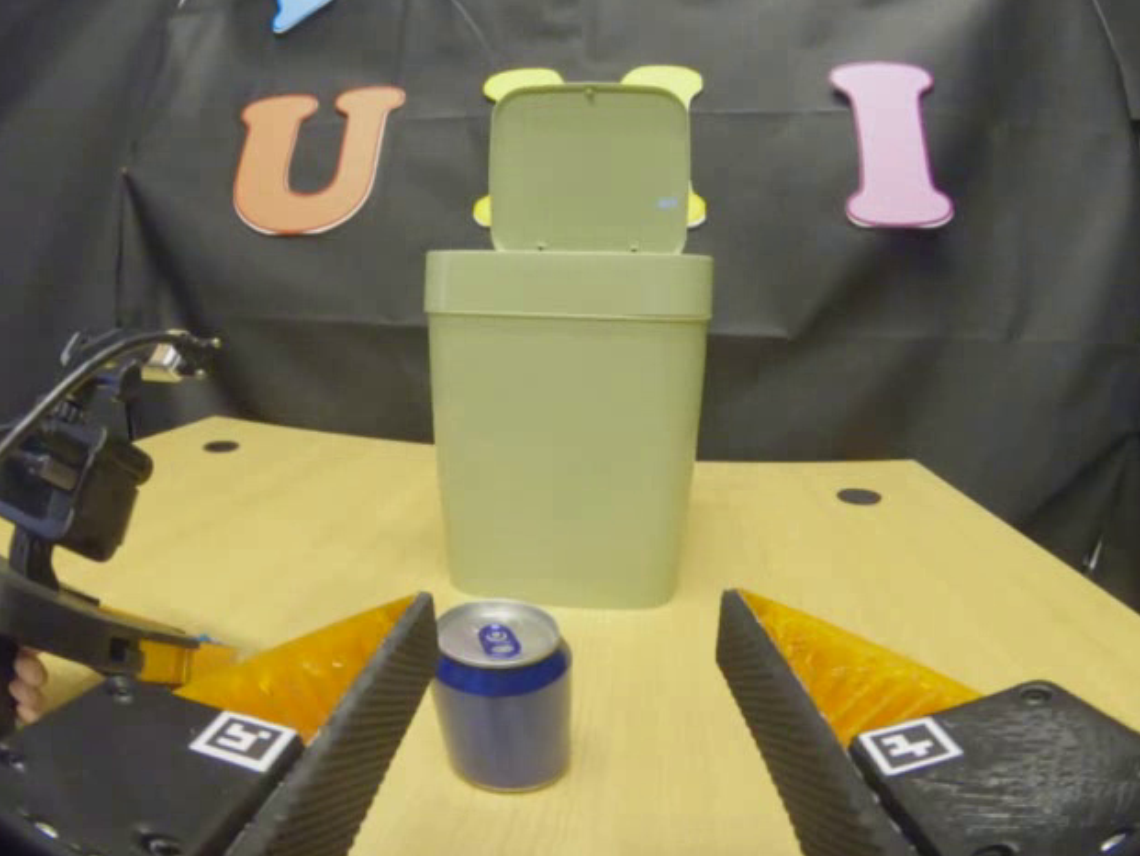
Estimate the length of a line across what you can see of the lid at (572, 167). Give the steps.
True size ≈ 19.1 cm
Opposite edges: (488, 166), (689, 169)
Size in pixels = √((689 − 488)² + (169 − 166)²) = 201 px
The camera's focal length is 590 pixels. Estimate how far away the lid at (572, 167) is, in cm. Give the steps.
Distance = focal length × true size / size in pixels = 590 × 19.1 / 201 = 56.1 cm
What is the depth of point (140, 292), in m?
0.858
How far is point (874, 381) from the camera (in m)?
0.778
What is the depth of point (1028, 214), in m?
0.682
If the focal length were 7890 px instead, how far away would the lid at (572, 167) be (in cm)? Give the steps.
Distance = focal length × true size / size in pixels = 7890 × 19.1 / 201 = 749.7 cm
